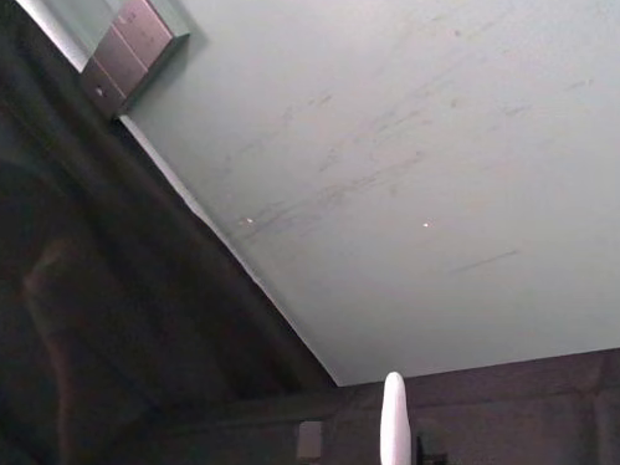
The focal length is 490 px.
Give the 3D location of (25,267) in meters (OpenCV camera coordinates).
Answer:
(-0.486, 0.062, 0.857)

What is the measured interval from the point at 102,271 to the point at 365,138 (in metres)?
0.544

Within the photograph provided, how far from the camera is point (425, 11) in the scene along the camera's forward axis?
58.1 cm

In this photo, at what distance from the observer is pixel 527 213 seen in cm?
64.4

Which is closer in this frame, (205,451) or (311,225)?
(205,451)

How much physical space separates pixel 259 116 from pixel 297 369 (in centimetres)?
50.6

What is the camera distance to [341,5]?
2.061ft

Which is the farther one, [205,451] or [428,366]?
[428,366]

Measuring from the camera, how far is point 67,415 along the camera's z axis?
0.861m

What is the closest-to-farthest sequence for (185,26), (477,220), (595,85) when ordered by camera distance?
(595,85) → (477,220) → (185,26)

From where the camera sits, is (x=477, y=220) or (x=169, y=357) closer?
(x=477, y=220)

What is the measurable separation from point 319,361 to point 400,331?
9.03 inches

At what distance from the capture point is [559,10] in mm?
511

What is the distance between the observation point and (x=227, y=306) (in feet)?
3.181

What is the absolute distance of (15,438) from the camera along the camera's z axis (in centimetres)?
80.6

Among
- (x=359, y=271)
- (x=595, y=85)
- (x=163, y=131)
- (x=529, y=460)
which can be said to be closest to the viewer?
(x=529, y=460)

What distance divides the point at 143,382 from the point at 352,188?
1.782ft

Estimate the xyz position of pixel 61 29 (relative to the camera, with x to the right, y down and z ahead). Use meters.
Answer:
(-0.430, -0.352, 0.887)

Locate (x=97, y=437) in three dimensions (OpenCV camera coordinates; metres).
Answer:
(-0.384, 0.370, 0.882)

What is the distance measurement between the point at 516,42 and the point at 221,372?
0.768 meters

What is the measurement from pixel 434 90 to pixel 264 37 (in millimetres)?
256

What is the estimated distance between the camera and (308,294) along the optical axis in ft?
3.115

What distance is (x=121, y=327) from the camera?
3.016 feet
